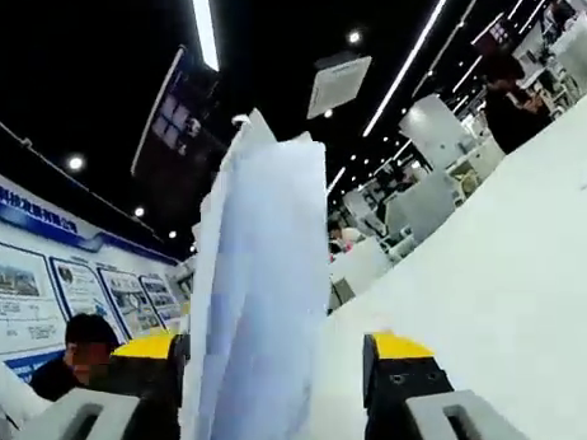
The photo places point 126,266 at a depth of 3.00 m.
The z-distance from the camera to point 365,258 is 1.98 m.
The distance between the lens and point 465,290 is 0.24 m.
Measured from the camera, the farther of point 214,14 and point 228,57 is point 228,57.
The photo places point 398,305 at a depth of 0.35 m.
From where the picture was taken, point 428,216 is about 1.88 m away.
